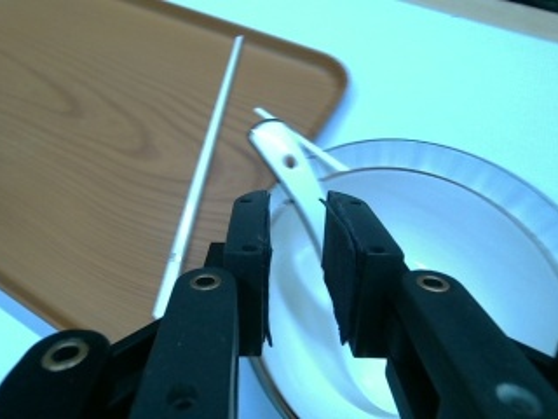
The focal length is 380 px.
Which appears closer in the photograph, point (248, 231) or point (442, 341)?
point (442, 341)

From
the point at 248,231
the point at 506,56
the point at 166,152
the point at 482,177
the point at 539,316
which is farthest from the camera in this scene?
the point at 506,56

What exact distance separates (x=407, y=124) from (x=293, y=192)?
0.174 m

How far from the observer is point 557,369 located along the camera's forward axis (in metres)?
0.061

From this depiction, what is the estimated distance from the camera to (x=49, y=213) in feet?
0.751

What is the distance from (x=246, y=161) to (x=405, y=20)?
0.223m

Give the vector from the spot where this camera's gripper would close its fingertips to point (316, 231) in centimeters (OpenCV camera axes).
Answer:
(0.9, 0.2, 2.9)

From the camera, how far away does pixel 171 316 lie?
6.2 cm

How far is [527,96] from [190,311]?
33.4 centimetres

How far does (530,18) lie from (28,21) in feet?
1.573

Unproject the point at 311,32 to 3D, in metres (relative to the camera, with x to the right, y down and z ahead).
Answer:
(0.028, -0.159, 0.340)

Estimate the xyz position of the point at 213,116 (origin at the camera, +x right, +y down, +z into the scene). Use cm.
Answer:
(-4.8, -6.9, 27.7)

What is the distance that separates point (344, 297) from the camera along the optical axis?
0.276 ft

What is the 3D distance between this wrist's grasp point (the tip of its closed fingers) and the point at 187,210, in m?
0.135

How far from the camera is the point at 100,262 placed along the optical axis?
8.36 inches

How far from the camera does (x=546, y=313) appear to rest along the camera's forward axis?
7.36 inches

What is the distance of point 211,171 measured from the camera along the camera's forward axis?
0.249 metres

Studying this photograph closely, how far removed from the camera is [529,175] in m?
0.259

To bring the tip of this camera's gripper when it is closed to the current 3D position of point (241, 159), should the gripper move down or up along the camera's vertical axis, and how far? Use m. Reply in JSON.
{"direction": "up", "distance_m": 0.040}

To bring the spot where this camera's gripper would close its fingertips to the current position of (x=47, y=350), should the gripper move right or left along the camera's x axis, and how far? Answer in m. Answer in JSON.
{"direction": "left", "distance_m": 0.041}

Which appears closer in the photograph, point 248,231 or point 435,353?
point 435,353

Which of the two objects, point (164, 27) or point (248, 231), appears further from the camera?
point (164, 27)

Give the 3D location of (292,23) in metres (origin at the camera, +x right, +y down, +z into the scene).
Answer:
(0.012, -0.170, 0.346)

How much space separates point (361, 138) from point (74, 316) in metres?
0.213

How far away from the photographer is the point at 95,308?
19.8 centimetres

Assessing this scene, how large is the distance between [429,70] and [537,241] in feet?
0.560

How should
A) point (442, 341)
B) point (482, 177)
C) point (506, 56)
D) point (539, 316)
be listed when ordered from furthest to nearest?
point (506, 56), point (482, 177), point (539, 316), point (442, 341)
